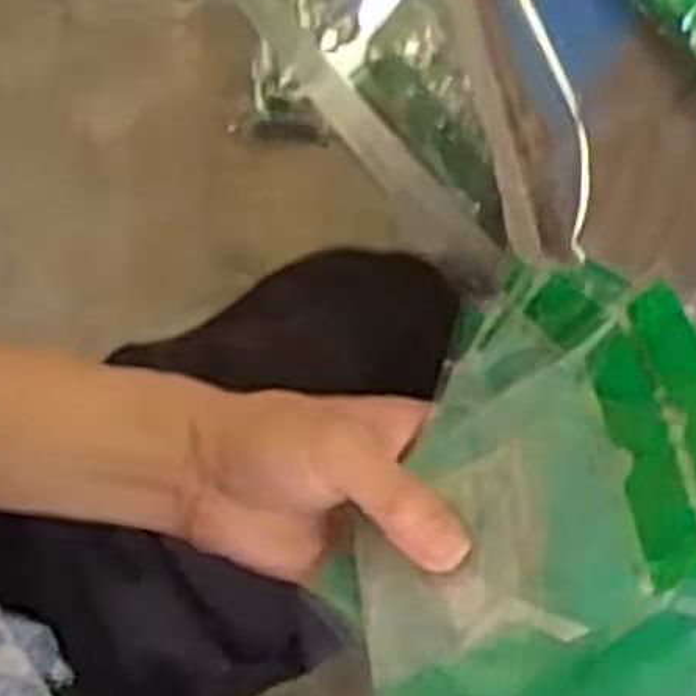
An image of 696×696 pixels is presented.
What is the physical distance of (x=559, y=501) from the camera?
0.43 meters

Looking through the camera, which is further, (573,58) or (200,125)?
(200,125)

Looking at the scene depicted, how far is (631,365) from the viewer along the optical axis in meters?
0.42

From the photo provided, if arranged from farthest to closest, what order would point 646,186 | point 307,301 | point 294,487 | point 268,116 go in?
1. point 268,116
2. point 307,301
3. point 646,186
4. point 294,487

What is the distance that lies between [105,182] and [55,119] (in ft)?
0.34

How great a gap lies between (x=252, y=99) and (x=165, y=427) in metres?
0.91

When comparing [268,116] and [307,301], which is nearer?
[307,301]

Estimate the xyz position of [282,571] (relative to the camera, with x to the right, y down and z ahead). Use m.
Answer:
(-0.024, 0.085, 0.488)

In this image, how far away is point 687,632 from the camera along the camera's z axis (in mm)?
433

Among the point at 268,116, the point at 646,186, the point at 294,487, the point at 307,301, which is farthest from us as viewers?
the point at 268,116

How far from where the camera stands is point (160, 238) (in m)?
1.30

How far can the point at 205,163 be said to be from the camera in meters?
1.33

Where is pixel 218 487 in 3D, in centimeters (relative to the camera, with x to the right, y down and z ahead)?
(-4.9, 5.2, 47.8)

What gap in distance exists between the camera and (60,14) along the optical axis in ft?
4.58

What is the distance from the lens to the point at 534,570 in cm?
41.5

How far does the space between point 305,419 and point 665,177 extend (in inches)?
8.09

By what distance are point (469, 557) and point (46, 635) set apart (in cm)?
23.1

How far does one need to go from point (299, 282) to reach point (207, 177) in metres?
0.74

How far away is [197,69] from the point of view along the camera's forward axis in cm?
137.4

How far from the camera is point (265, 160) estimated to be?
52.29 inches

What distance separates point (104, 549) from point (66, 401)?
105mm

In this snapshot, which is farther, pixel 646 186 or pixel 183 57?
pixel 183 57

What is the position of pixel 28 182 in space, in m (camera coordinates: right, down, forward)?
(-0.344, -0.183, 1.325)
